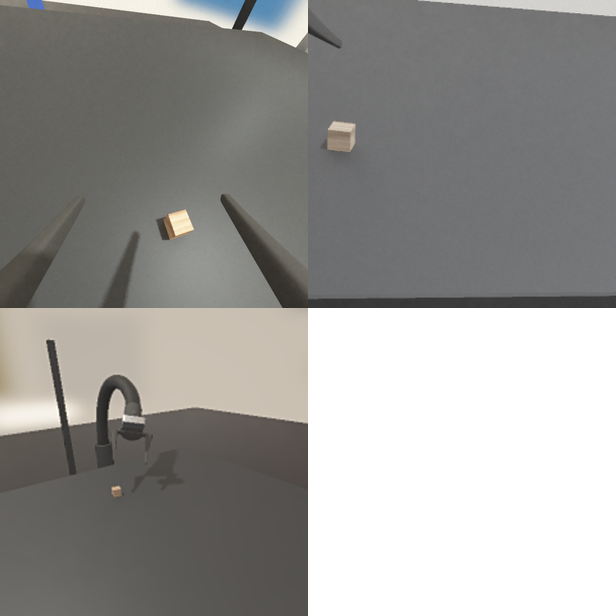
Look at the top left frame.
**How much must you move, and which ways, to put your fingers on the cube? Measure in millimeters. Roughly is fine. Return JSON. Use signs: + is left and up and forward.**
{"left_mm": -29, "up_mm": -73, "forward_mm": 48}

